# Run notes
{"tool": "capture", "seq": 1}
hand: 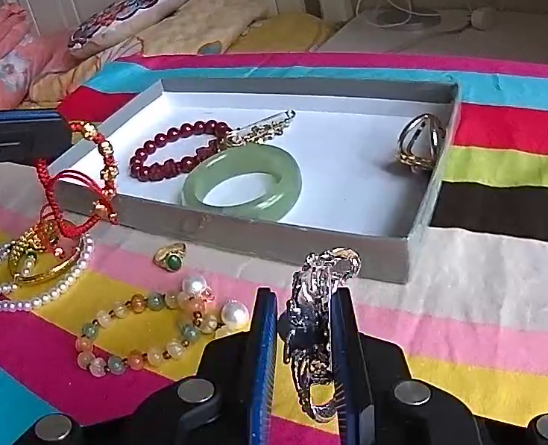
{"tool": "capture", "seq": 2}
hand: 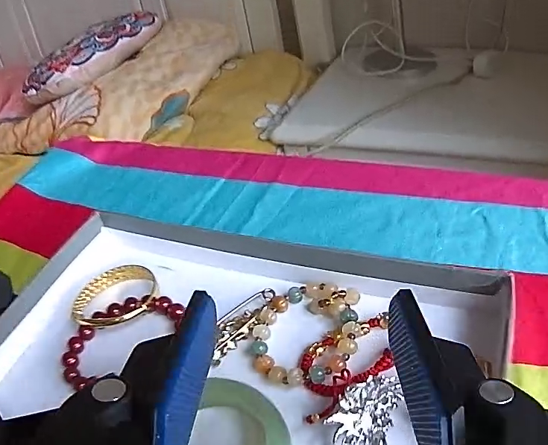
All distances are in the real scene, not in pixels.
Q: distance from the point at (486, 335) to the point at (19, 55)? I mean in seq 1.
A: 1.372m
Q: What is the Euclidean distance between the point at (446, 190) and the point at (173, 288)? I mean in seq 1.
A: 0.174m
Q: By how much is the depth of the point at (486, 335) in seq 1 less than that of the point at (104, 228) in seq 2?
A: 0.151m
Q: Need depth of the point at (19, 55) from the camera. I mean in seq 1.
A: 1.130m
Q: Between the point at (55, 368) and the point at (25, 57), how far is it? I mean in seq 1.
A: 1.233m
